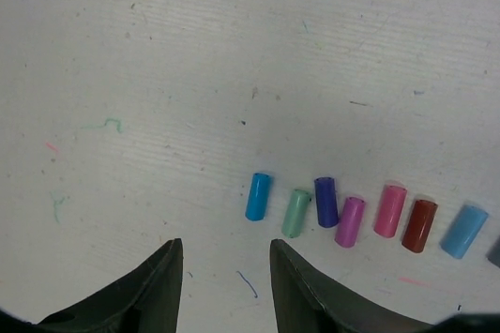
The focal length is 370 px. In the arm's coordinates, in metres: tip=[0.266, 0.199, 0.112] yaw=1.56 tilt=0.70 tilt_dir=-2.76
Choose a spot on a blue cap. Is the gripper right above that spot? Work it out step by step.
Blue cap: pixel (470, 219)
Where the gripper would land: (273, 173)
Gap right in the image ≈ 0.115 m
Gap up in the image ≈ -0.018 m
Image right, in the arm's axes = (cos(yaw), sin(yaw)) = (cos(1.56), sin(1.56)) = (0.011, 1.000)
Image up, in the arm's axes = (-sin(yaw), cos(yaw)) = (-1.000, 0.011)
Move = gap right * image right + gap up * image up = 0.115 * (0.011, 1.000) + (-0.018) * (-1.000, 0.011) = (0.019, 0.115) m
Target = tip + move = (0.266, 0.199) + (0.019, 0.115) = (0.285, 0.314) m
Length of the move = sqrt(0.019^2 + 0.115^2) = 0.117 m
Lined up (within 0.02 m)? 0.117 >= 0.02, so no
